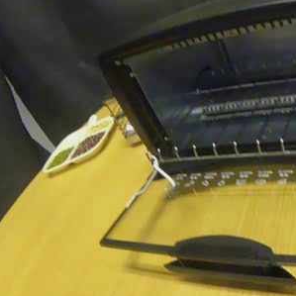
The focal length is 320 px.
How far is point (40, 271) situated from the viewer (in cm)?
43.5

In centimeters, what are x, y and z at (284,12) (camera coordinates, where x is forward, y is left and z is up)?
(21.2, -8.7, 12.2)

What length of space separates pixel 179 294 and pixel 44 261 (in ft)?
0.879

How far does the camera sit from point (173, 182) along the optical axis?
0.389 metres

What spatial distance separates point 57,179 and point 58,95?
0.504 meters

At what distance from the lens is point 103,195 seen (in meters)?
0.487

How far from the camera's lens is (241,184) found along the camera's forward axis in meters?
0.326

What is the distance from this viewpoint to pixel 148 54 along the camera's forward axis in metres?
0.291

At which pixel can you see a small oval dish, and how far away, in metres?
(77, 144), 0.715 metres

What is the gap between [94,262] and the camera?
1.219ft

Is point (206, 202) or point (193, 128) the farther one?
point (193, 128)

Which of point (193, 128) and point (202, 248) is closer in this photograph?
point (202, 248)

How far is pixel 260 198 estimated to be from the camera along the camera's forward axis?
296 millimetres

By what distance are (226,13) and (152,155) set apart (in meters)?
0.198

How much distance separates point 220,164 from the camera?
0.339 m

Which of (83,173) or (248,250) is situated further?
(83,173)

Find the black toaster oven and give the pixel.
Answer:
(293,75)

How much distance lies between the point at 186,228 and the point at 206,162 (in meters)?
0.083

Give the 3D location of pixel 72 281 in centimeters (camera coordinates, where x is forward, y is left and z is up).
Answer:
(36.9, 10.7, -17.5)
